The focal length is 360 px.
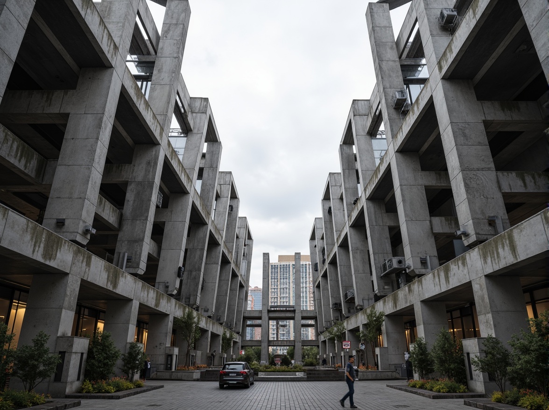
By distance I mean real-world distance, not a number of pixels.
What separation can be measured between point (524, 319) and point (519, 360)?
387cm

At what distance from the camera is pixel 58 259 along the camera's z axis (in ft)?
44.6

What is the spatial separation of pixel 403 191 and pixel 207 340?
1035 inches

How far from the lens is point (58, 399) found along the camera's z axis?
12.4 m

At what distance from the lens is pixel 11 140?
15516mm

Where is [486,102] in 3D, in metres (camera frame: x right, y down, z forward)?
(10.63, -5.17, 18.23)

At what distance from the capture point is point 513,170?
901 inches

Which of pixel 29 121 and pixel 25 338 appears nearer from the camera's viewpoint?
pixel 25 338

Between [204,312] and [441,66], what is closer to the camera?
[441,66]

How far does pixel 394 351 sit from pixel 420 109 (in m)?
16.7

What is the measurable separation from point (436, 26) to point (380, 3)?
39.8ft

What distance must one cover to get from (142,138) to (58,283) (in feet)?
42.1

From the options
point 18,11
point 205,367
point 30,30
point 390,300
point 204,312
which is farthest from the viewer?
point 204,312

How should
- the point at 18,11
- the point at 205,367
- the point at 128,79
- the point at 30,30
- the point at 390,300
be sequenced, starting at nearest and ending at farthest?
1. the point at 18,11
2. the point at 30,30
3. the point at 128,79
4. the point at 390,300
5. the point at 205,367

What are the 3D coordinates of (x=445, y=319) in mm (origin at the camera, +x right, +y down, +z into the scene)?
(9484, 6353, 20125)

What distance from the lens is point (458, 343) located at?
52.5ft

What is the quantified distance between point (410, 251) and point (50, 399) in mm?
19282

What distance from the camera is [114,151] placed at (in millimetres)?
26719

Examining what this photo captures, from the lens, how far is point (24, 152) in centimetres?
1648

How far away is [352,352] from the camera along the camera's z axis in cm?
3794

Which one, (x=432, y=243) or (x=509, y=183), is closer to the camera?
(x=509, y=183)

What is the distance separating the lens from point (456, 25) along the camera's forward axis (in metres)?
20.5

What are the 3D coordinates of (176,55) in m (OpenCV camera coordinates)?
(-7.54, -11.53, 27.98)
